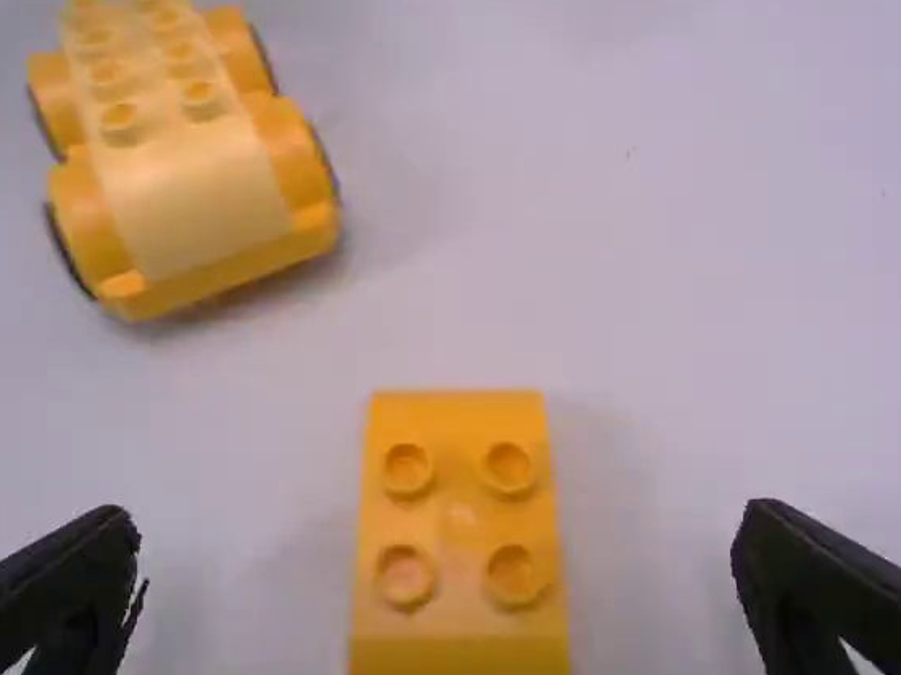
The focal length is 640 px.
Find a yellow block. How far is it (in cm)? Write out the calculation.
Location: (460, 588)
Endpoints: (358, 538), (556, 538)
Apparent size = 556 - 358 = 198 px
Actual size ≈ 3.0 cm
Distance from the camera = focal length * actual size / apparent size = 640 * 3.0 / 198 = 9.7 cm
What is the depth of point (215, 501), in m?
0.123
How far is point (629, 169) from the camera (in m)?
0.175
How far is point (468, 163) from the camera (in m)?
0.178
